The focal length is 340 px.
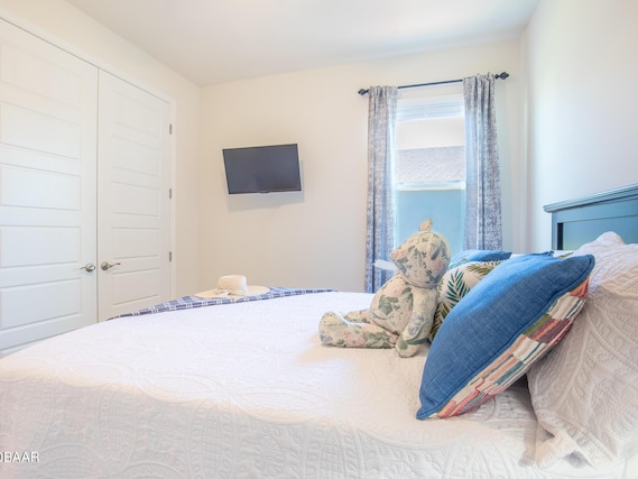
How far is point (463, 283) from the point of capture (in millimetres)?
1147

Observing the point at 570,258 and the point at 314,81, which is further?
the point at 314,81

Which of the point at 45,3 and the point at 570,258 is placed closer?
the point at 570,258

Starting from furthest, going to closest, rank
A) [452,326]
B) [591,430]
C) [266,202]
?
[266,202]
[452,326]
[591,430]

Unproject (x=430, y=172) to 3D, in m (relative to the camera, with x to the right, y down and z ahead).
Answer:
(1.02, -0.62, 3.18)

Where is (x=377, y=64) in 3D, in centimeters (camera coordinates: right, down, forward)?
(54, -164, 320)

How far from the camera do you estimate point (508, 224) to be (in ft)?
9.68

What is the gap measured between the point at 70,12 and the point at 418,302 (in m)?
3.08

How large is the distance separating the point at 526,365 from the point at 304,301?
1.35m

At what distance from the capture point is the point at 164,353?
1042 millimetres

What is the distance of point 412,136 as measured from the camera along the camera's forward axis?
3218mm

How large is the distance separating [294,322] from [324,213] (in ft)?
6.59

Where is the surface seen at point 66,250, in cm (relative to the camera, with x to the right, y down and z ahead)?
(-183, 8, 238)

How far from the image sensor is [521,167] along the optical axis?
9.47 ft

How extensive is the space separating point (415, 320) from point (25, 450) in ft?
3.70

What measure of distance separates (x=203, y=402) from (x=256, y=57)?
3.18 meters

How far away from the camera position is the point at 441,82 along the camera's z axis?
301cm

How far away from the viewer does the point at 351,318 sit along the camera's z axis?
1.30 m

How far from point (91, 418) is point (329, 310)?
1096mm

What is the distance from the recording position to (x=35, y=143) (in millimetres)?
2173

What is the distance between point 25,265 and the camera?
2.13 meters

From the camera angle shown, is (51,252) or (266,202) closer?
(51,252)

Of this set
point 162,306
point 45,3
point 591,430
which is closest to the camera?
point 591,430
